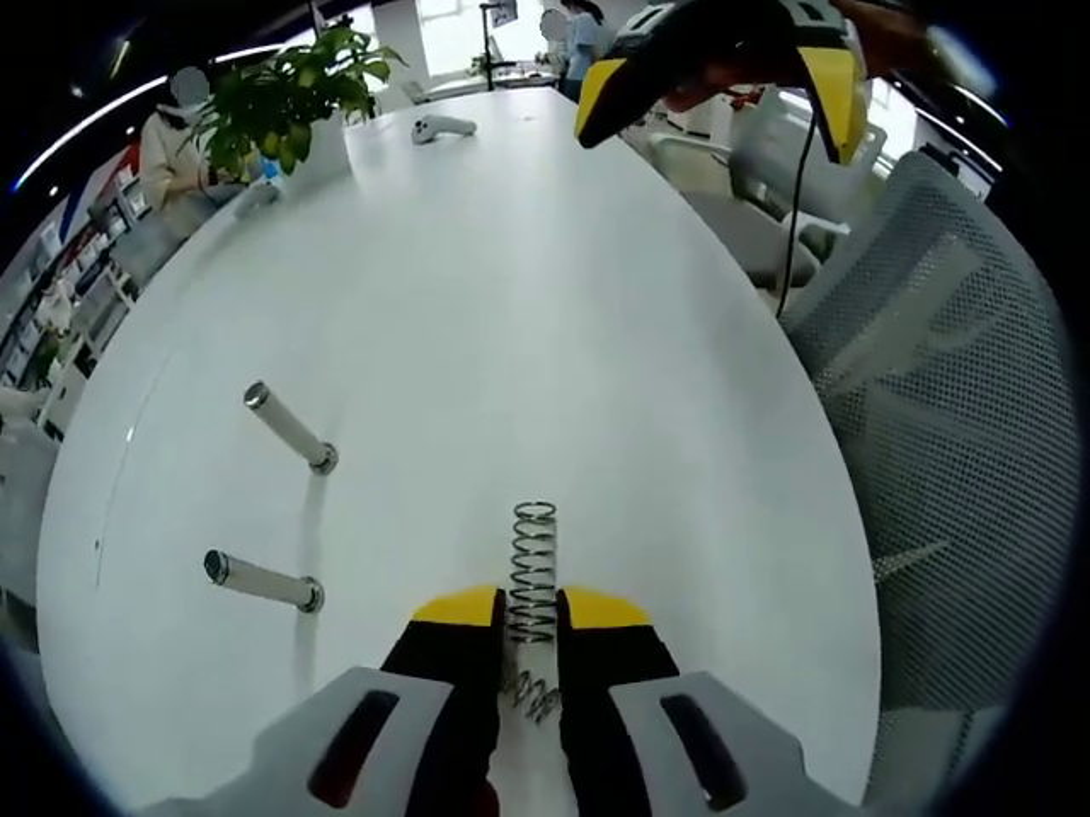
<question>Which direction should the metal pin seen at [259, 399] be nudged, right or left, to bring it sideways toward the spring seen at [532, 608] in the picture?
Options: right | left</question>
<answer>right</answer>
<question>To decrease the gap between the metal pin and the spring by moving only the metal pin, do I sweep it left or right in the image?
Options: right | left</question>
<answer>right</answer>
